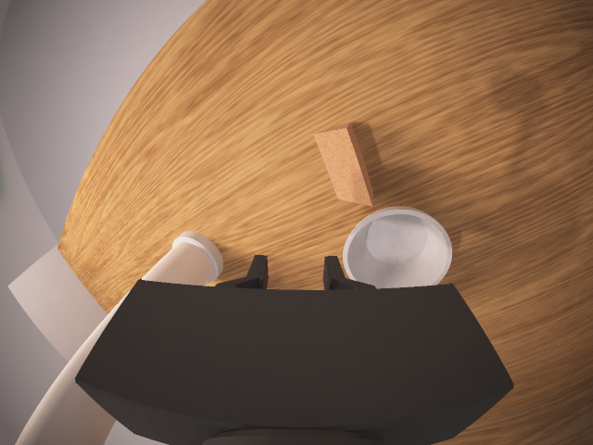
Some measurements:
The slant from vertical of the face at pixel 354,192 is 46°.
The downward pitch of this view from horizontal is 56°.
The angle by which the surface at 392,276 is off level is 64°.
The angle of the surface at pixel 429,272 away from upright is 21°.
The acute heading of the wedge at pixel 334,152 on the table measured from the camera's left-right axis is 67°.
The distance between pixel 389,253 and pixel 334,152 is 0.136 m.
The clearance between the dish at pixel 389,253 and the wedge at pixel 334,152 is 0.007 m.
